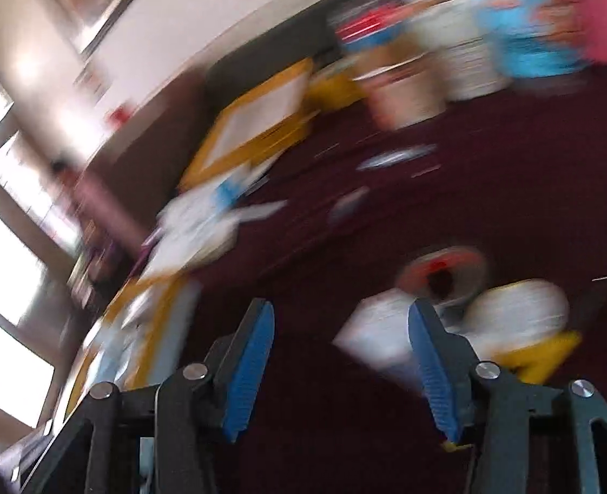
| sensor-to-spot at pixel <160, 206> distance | 58.1 in |
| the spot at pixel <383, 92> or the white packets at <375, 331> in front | The white packets at <375, 331> |
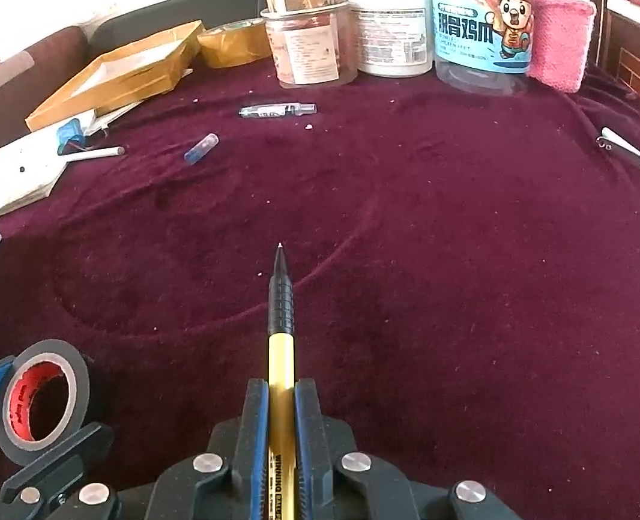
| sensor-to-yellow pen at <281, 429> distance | 3.9 in |
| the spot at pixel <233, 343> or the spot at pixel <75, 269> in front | The spot at pixel <233, 343> |
